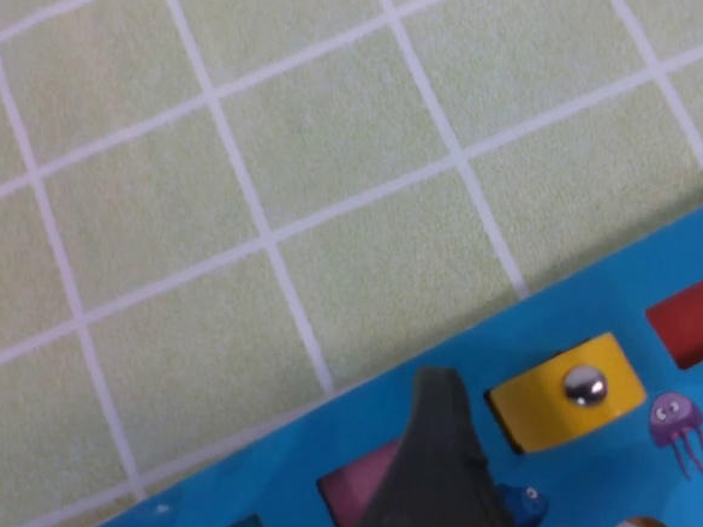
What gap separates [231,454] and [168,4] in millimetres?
110

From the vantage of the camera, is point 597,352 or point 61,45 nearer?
point 597,352

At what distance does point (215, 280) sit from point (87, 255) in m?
0.032

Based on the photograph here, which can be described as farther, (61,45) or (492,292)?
(61,45)

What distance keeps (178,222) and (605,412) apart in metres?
0.104

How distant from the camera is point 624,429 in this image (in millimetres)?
142

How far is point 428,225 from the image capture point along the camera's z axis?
0.161 metres

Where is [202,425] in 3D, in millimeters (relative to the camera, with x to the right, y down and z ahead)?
(-32, 35, 160)

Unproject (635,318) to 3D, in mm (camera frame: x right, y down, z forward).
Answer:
(56, 11, 145)

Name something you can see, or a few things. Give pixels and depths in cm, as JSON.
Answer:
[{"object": "board", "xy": [647, 477], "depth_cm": 14.0}]

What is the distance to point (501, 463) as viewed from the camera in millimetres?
144

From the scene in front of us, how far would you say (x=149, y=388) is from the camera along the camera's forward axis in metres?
0.163

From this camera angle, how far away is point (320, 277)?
16.3 centimetres

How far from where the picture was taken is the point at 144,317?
167 millimetres

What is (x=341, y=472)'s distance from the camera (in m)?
0.152

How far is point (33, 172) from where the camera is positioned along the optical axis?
179 mm

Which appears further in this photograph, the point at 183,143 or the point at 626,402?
the point at 183,143
